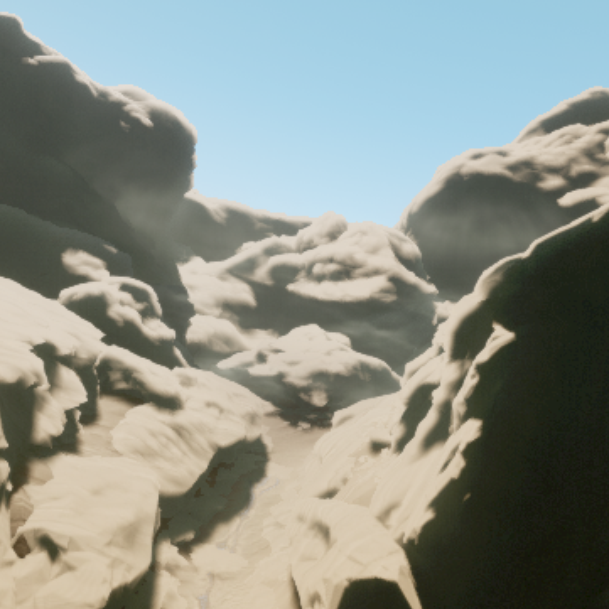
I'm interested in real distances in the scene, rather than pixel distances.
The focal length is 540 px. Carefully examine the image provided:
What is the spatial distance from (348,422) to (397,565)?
21682mm

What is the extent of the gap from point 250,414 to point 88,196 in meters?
35.3

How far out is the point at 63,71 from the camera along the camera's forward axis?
69221mm

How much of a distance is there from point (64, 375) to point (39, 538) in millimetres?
10342

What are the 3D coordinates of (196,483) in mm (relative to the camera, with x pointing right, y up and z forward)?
(-6102, -10543, 31263)

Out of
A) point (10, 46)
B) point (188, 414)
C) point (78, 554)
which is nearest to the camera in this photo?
point (78, 554)

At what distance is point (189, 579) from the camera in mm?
24829

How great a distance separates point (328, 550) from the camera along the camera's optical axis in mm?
21648

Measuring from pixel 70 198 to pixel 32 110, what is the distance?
10783 millimetres

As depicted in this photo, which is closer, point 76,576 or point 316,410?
point 76,576

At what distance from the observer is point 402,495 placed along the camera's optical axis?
21.3 metres

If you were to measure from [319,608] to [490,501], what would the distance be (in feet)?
24.8

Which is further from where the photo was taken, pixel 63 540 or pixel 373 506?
pixel 373 506

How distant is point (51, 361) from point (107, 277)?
68.9 feet

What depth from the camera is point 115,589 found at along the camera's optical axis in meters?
19.4

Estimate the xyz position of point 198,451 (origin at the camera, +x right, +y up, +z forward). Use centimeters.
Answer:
(-619, -899, 3255)

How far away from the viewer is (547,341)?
17496 millimetres

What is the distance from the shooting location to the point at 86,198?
63.7m

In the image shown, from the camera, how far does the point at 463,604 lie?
17.1 metres

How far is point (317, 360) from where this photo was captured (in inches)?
2197

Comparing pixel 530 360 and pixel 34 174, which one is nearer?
pixel 530 360

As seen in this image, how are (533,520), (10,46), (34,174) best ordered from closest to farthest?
(533,520) < (34,174) < (10,46)

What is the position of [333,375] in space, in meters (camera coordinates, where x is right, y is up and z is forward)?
(3.15, -7.44, 54.09)
